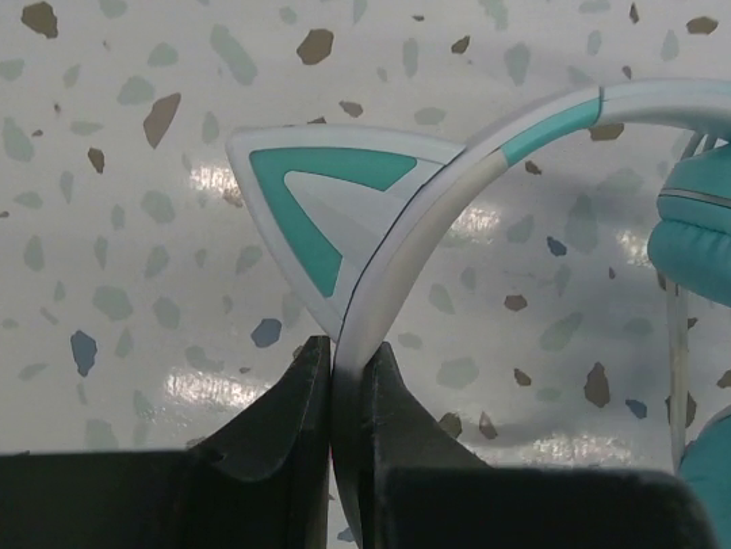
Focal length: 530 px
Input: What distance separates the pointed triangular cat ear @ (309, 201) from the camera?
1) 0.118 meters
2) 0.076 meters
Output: 1
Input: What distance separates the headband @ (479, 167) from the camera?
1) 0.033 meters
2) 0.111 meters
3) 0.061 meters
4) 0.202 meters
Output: 2
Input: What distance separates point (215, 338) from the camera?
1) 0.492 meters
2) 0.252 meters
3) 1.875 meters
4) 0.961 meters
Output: 2
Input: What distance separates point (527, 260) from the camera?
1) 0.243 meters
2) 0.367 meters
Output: 1
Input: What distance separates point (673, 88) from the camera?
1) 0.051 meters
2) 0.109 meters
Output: 2
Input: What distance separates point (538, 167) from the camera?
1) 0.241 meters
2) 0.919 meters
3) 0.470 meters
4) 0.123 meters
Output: 1
